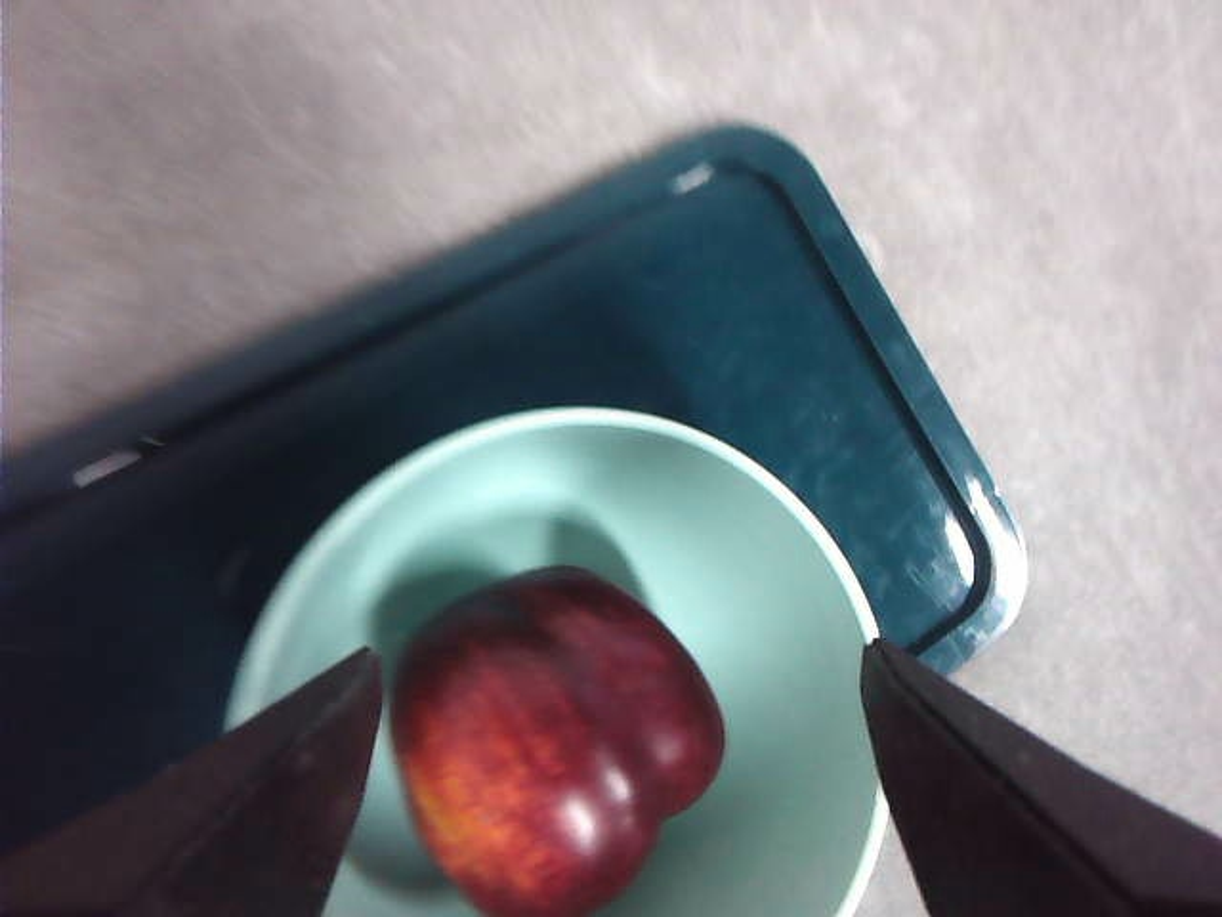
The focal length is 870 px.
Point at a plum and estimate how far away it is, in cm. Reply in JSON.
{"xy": [556, 736], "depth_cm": 15.9}
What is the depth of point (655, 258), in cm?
23.7
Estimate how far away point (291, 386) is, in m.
0.206
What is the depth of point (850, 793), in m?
0.175
